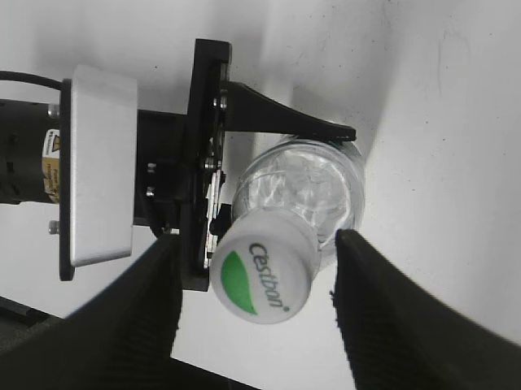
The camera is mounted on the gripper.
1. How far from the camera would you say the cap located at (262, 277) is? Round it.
12 centimeters
